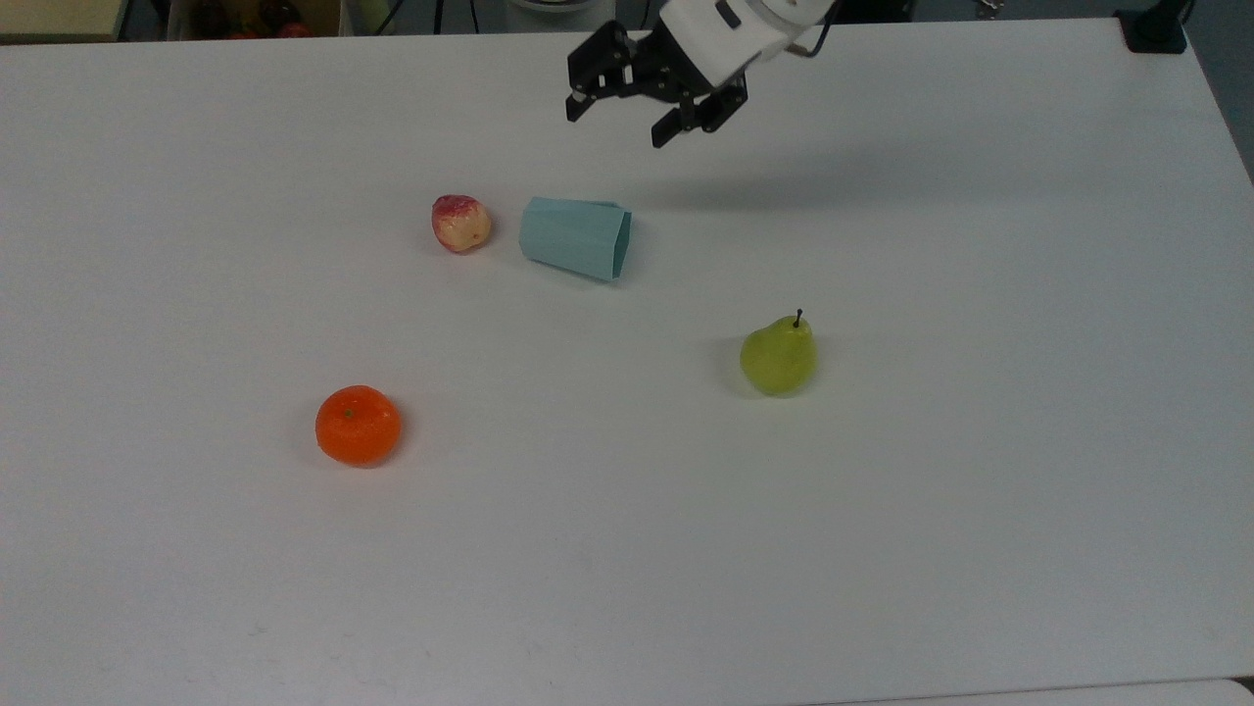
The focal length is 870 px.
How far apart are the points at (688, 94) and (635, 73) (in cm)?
4.8
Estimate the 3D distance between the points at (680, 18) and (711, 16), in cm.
2.1
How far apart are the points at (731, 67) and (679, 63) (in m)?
0.085
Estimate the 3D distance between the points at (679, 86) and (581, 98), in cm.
8.3
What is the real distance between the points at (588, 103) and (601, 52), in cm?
6.2
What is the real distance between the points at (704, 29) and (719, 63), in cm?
2.4
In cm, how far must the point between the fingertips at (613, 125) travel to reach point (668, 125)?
5.0
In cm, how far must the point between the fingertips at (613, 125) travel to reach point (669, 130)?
5.1
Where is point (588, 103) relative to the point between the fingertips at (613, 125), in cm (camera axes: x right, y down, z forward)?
-2.1, -0.5, -5.1
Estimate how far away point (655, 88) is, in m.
0.710
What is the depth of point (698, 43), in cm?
59.1
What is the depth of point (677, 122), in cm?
78.2
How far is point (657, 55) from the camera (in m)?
0.687
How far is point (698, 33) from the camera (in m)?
0.588
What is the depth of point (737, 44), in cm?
59.6
